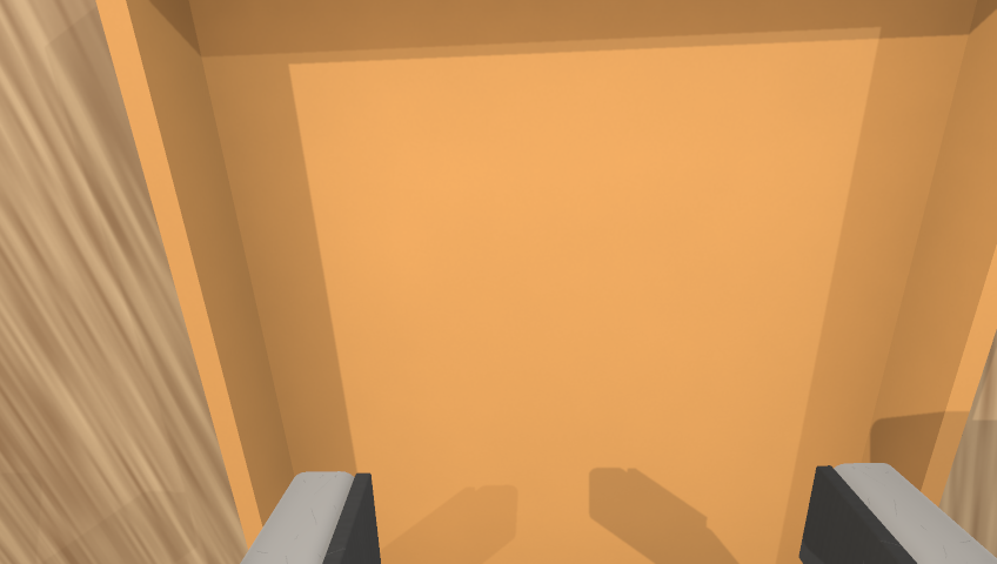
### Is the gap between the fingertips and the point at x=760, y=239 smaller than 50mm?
No

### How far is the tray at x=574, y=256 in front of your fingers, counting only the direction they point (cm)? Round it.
Roughly 6cm

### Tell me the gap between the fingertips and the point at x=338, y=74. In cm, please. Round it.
Roughly 10cm

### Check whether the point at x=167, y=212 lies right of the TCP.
No

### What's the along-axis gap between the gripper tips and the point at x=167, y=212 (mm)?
Roughly 36mm

